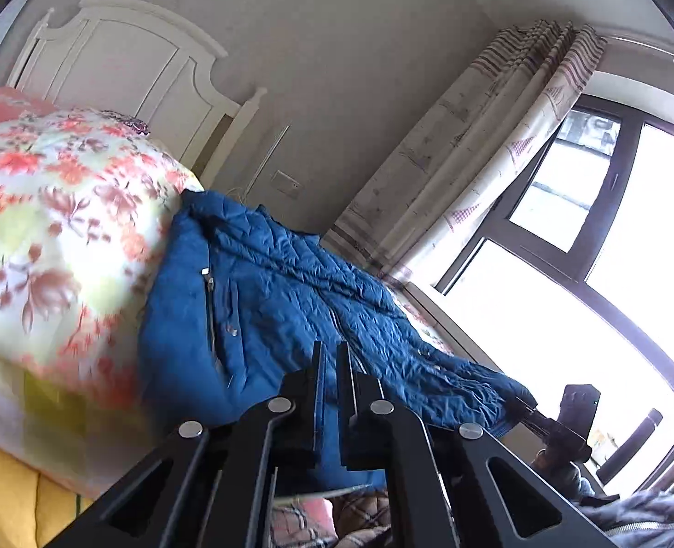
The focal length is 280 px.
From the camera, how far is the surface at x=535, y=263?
Approx. 1062 mm.
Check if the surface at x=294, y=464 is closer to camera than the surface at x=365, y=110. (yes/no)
Yes.
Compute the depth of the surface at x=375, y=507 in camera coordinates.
Approx. 367 mm.
